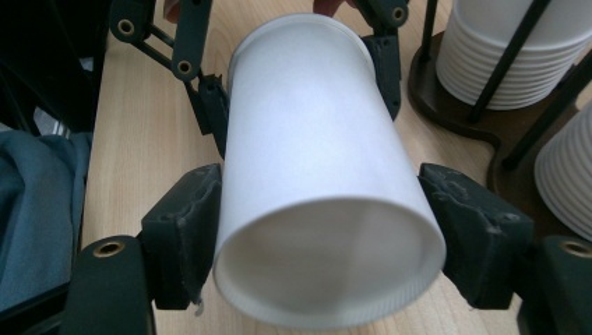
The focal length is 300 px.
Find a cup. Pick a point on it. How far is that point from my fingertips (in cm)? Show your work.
Where the fingertips would meet: pixel (319, 185), depth ≈ 11.2 cm
Cup: pixel (314, 159), depth ≈ 6.2 cm
Forward = object depth - fingertip depth = 6.2 - 11.2 = -5.0 cm
Right of the fingertips ≈ -0.5 cm
Down from the fingertips ≈ -0.8 cm
Straight-line distance = sqrt(forward^2 + right^2 + down^2) = sqrt((-5.0)^2 + (-0.5)^2 + (-0.8)^2) = 5.1 cm
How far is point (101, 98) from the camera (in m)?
0.30
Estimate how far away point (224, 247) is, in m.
0.06
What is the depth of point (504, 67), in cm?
15.8
